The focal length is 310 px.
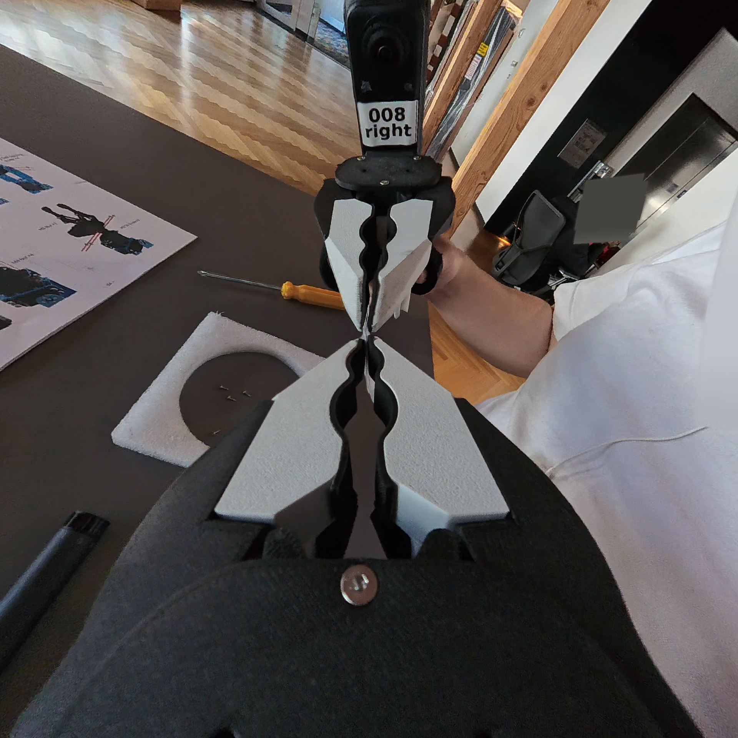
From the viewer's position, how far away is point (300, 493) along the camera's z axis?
6.8cm

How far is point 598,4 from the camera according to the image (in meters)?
1.488

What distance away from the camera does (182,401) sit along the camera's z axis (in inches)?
8.28

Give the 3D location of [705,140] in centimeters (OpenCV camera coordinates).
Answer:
(407.9, -276.5, 375.3)

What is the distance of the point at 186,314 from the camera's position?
25.2 centimetres

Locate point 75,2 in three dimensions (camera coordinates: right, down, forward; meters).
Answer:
(-2.998, -3.741, 3.164)

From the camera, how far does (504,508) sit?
6.5 cm

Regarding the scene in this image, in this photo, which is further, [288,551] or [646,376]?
[646,376]

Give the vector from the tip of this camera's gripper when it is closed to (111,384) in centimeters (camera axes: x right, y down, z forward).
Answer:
(-16.4, 2.4, 4.5)

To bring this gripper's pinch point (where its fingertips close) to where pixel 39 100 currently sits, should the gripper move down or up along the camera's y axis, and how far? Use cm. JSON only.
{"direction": "up", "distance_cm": 28.0}

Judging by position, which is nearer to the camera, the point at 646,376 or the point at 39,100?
the point at 646,376

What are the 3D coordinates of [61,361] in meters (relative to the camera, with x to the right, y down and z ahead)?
(-0.192, -0.004, 0.193)

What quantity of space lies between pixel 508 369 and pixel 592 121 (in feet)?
16.392

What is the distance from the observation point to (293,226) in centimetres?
40.3

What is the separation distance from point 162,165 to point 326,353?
0.309 metres

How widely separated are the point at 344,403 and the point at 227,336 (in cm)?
17.9

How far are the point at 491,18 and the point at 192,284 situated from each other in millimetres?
4610

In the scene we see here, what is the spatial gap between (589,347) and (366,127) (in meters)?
0.238

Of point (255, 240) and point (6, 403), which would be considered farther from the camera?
point (255, 240)

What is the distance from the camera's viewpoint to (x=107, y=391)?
0.195 m

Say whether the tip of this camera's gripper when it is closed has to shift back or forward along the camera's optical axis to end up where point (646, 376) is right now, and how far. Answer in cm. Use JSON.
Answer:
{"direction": "forward", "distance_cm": 5.6}

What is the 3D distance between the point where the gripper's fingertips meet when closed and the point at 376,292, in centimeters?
2.4

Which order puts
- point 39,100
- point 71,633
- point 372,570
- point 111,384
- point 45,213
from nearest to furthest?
point 372,570
point 71,633
point 111,384
point 45,213
point 39,100

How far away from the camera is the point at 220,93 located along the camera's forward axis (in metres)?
3.333

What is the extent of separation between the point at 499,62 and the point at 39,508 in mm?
6574

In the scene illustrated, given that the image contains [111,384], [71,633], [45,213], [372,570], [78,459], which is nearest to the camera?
[372,570]

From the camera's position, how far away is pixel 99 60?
2657 mm
